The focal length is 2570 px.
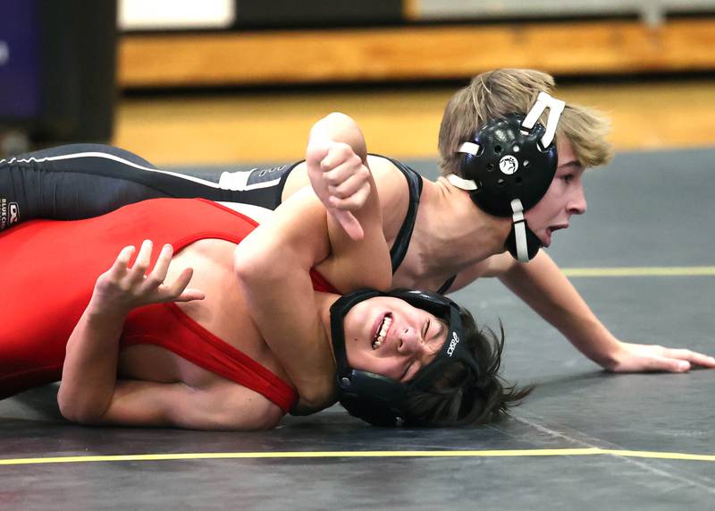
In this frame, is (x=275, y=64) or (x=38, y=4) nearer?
(x=38, y=4)

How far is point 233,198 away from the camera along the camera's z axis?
628cm

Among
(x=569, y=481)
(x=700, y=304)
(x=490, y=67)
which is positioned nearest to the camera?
(x=569, y=481)

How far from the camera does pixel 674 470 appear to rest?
468 centimetres

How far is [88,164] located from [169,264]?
1291 millimetres

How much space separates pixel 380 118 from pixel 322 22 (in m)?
2.56

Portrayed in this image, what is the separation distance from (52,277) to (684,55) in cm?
1552

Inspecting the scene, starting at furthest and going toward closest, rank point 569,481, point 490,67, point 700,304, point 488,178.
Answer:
1. point 490,67
2. point 700,304
3. point 488,178
4. point 569,481

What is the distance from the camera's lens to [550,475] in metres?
4.62

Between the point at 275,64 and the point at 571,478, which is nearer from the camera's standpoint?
the point at 571,478

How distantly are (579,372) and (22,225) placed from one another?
144 cm

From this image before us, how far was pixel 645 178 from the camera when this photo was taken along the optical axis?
501 inches

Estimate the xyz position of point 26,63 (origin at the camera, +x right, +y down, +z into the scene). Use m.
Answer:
(-1.82, -1.05, 14.12)

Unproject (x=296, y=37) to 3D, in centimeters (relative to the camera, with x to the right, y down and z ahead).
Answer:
(-49, -173, 2043)

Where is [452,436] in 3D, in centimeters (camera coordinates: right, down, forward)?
(19, 37, 524)

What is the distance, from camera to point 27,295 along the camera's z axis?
549cm

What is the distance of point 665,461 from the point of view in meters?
4.80

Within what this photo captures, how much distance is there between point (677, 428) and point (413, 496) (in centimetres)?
107

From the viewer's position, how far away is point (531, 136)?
5634mm

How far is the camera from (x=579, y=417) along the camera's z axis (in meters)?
5.53

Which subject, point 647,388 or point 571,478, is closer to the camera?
point 571,478

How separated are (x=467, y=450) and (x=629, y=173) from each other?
27.0 feet

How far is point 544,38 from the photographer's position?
66.6 feet
